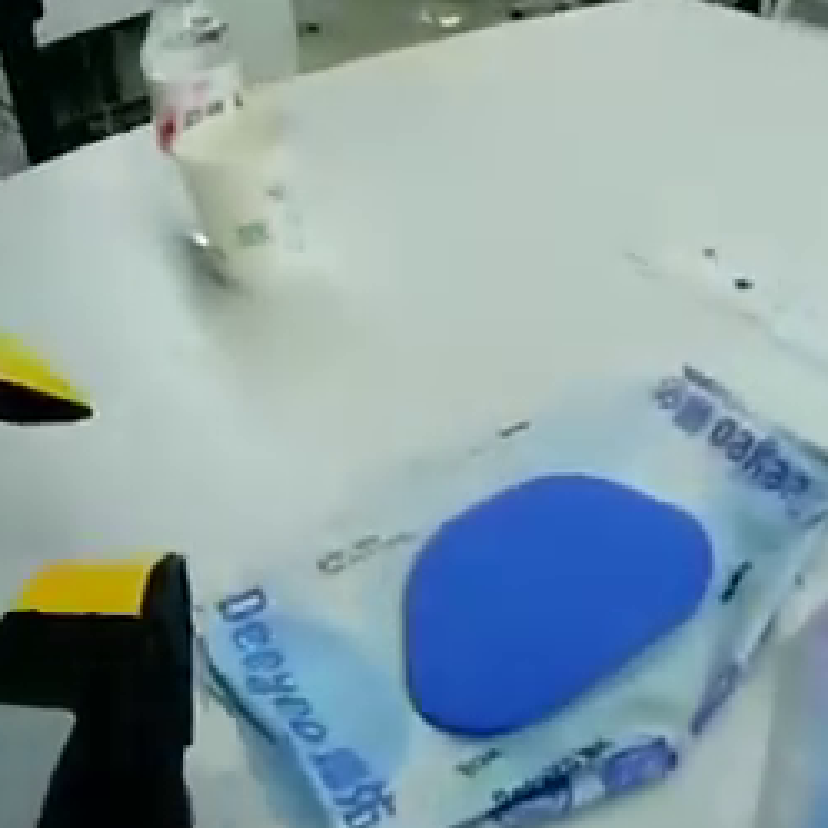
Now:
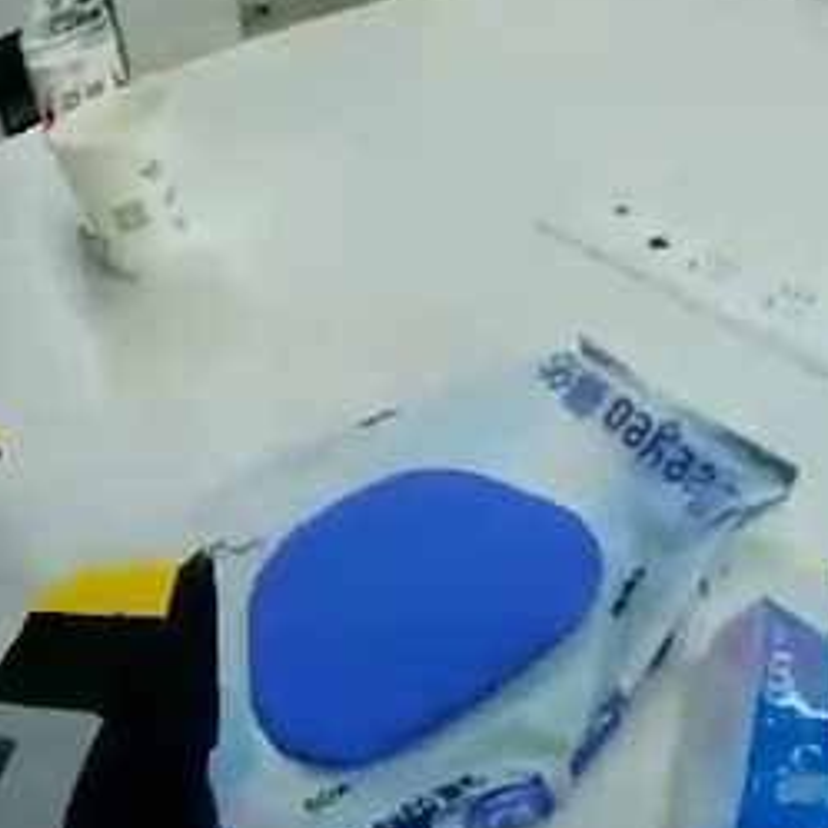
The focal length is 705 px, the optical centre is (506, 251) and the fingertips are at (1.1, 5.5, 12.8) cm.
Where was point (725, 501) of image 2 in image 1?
[817, 507]
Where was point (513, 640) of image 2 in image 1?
[636, 623]
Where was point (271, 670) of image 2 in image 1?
[424, 650]
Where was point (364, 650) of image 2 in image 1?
[509, 631]
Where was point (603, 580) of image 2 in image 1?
[713, 572]
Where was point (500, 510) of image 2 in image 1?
[624, 511]
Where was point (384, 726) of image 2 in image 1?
[525, 698]
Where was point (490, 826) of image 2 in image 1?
[622, 782]
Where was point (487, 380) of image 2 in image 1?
[604, 399]
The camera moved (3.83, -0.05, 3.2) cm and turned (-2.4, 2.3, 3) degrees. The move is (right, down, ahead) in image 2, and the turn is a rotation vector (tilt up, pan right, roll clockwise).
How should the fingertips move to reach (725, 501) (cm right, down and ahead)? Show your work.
Same point in image 1: (817, 507)
Lens distortion: too large to triangulate
Depth by eye ≈ 19.6 cm
Right of the camera ≈ 6.6 cm
Down from the camera ≈ 7.6 cm
Offset = (right, down, depth) - fingertips = (6.6, 7.6, 19.6) - (1.1, 5.5, 12.8) = (5.5, 2.1, 6.8) cm
Would closing now pinch that exact spot? no
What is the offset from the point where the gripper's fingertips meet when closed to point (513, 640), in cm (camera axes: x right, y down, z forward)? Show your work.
Same point in image 1: (636, 623)
Lens distortion: too large to triangulate
Depth by eye ≈ 17.4 cm
Right of the camera ≈ 0.2 cm
Down from the camera ≈ 10.8 cm
Offset = (right, down, depth) - fingertips = (0.2, 10.8, 17.4) - (1.1, 5.5, 12.8) = (-0.9, 5.3, 4.6) cm
Would closing now pinch that exact spot? no
